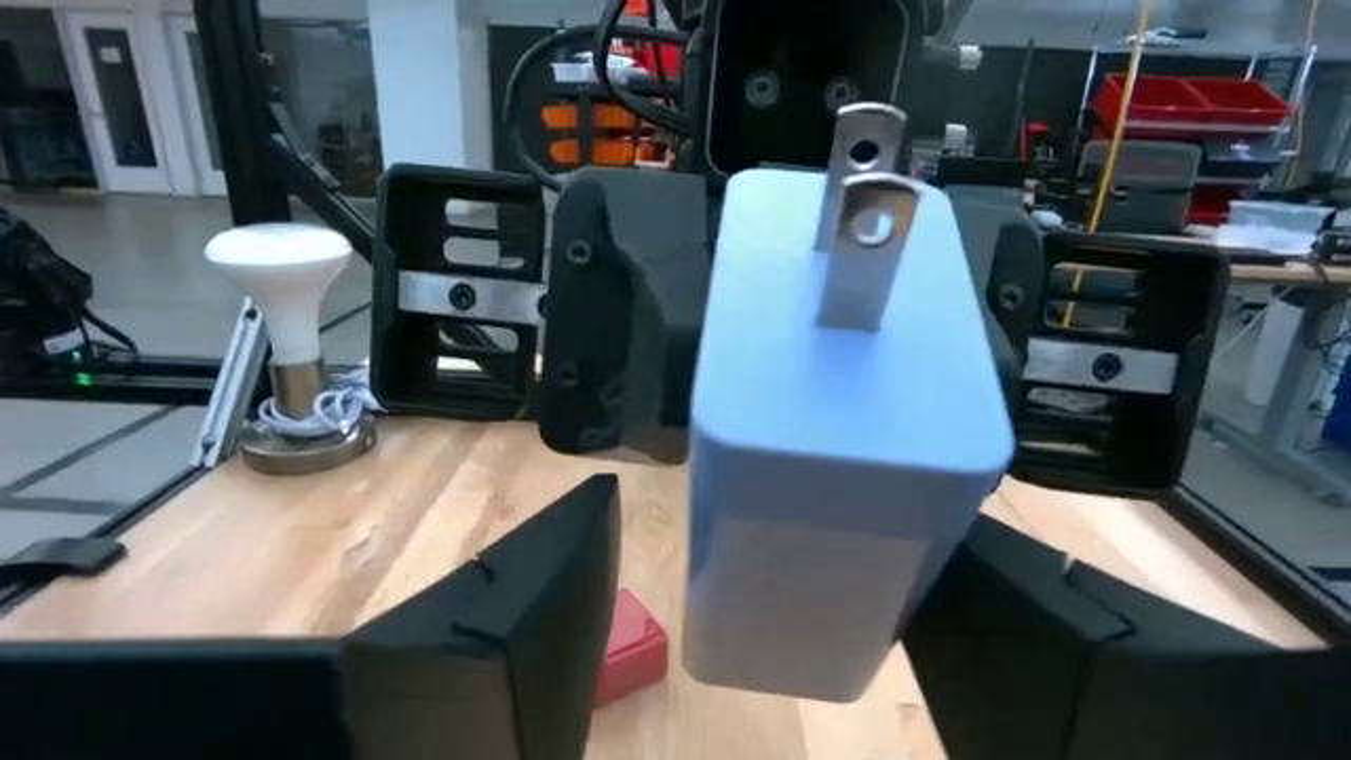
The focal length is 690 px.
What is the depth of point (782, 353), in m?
0.067
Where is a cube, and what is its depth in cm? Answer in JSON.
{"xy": [847, 402], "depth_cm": 6.4}
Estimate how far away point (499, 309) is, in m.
0.157
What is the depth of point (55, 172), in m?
5.033
